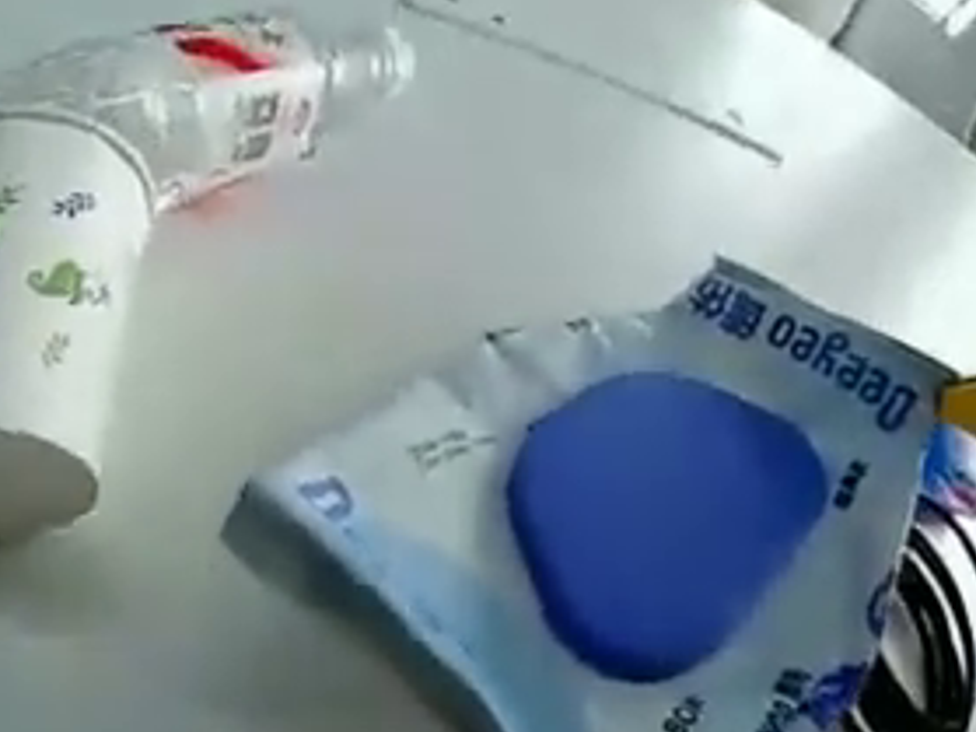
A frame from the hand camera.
To bring the camera into contact with one of the wipes pack at x=617, y=534 or the paper cup at x=19, y=211, which needs more travel?
The wipes pack
Turn this picture upside down. Is the wipes pack at x=617, y=534 then on the left or right of the paper cup at x=19, y=211?
Left
If a scanner read the photo column by column starting from the left, which would it reach first: the wipes pack at x=617, y=534 or the paper cup at x=19, y=211?
The paper cup
If detections are sorted by top-left-origin y in ascending order, which comes first, the paper cup at x=19, y=211 or the wipes pack at x=617, y=534?
The paper cup
If they were exactly equal in size, which would fill more of the frame: the wipes pack at x=617, y=534 or the paper cup at x=19, y=211?
The paper cup
If the robot collected items in top-down order as shown in the photo, which of the paper cup at x=19, y=211 or the wipes pack at x=617, y=534 would be collected earlier?
The paper cup
